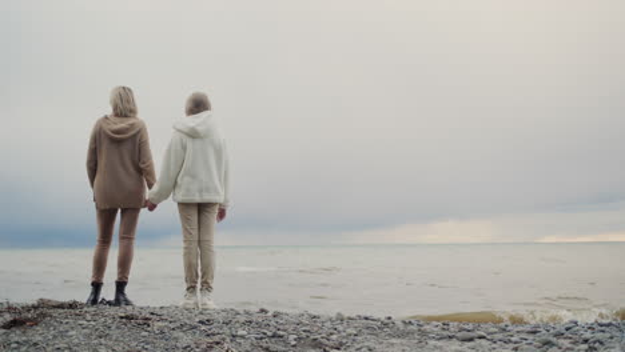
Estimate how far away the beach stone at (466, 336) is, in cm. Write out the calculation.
Opposite edges: (456, 336), (478, 336)
True span ≈ 22.3 cm
Span in pixels = 478 − 456 = 22 px
Focal length ≈ 490 px
Depth = focal length × true span ÷ span in pixels = 490 × 22.3 ÷ 22 = 496.7 cm
